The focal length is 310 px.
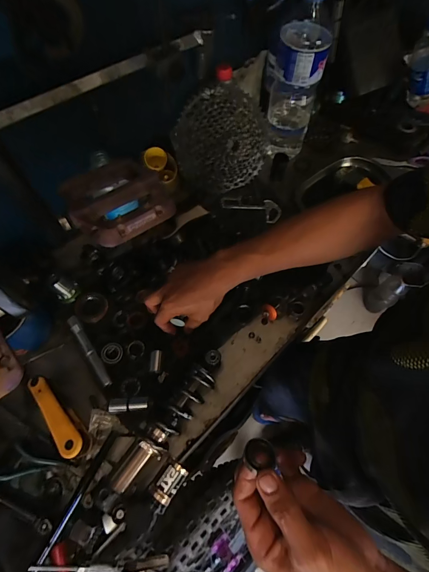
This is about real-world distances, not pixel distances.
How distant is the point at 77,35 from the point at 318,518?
59.0cm

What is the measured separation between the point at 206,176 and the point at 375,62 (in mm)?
517

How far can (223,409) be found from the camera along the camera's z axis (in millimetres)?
485

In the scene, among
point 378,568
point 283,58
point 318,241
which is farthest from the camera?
point 283,58

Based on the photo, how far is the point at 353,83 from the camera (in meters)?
0.709

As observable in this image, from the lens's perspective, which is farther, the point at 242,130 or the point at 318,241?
the point at 242,130

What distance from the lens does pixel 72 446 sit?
1.430ft

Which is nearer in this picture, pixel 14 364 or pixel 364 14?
pixel 14 364

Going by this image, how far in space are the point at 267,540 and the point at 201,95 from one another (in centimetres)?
62.7

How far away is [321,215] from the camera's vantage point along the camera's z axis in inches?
15.54

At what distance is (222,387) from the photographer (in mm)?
499

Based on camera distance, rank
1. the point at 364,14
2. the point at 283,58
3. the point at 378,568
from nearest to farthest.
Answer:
the point at 378,568 → the point at 283,58 → the point at 364,14

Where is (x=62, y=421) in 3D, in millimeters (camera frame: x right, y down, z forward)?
(-203, 180, 448)

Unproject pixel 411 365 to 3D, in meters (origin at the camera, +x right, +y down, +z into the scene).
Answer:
(0.179, 0.071, 0.279)

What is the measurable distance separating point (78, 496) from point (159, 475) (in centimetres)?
11.7

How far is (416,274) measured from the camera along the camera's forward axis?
3.695 feet

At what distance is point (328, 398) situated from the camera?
19.59 inches

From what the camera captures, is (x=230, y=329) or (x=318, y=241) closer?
(x=318, y=241)

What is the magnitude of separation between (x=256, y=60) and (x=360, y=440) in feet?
2.280

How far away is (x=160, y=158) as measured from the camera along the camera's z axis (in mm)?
596

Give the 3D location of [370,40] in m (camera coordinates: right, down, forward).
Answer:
(0.358, -0.560, 0.654)

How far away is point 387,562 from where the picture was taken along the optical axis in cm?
27.3

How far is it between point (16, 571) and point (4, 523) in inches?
2.00
